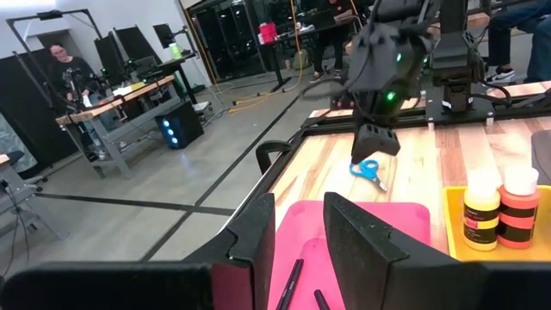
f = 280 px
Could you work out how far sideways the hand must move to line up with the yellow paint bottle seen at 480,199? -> 0.215 m to the right
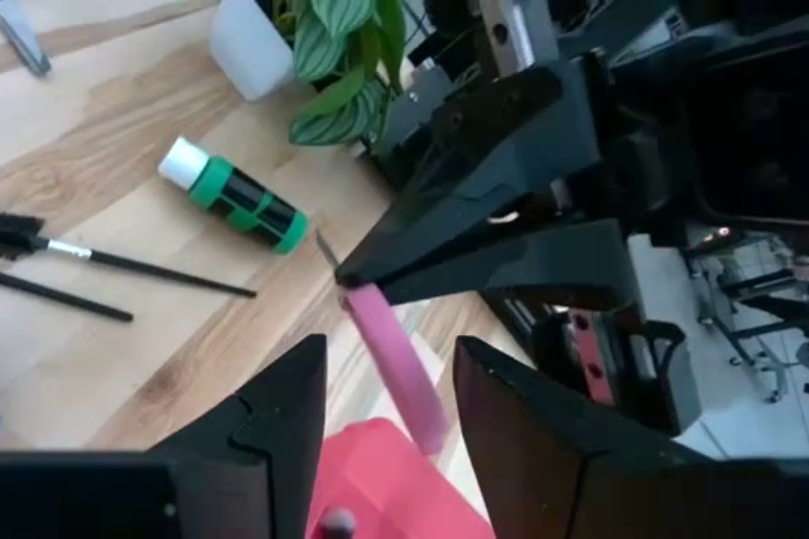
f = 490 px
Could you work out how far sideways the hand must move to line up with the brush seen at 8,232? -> 0.179 m to the left
